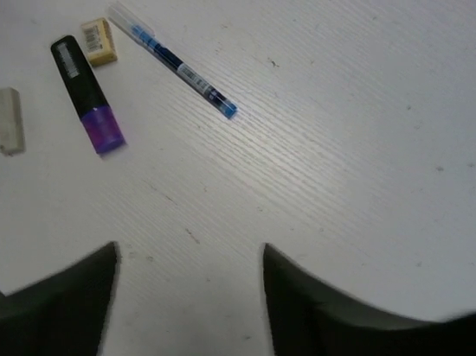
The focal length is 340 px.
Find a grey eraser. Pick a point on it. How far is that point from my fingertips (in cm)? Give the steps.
Where the fingertips would meet: pixel (189, 250), depth: about 14.9 cm
Grey eraser: pixel (6, 119), depth: about 28.8 cm
Ahead = object depth - fingertip depth = 28.8 - 14.9 = 13.9 cm
Right of the fingertips: about -16.3 cm
Down from the fingertips: about -9.6 cm
Total distance = sqrt(ahead^2 + right^2 + down^2) = sqrt(13.9^2 + (-16.3)^2 + (-9.6)^2) = 23.5 cm
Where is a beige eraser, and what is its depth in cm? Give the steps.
Pixel: (98, 41)
Edges: (93, 21), (103, 64)
Apparent span = sqrt((103 - 93)^2 + (64 - 21)^2) = 44 px
True span: about 3.5 cm
Distance = focal length * true span / apparent span = 340 * 3.5 / 44 = 27.0 cm
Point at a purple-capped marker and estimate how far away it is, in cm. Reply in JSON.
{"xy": [86, 94], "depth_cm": 27.6}
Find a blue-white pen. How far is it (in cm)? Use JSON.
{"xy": [173, 60], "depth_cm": 27.5}
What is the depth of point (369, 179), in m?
0.258
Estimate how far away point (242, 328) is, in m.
0.268
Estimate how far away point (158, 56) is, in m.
0.281
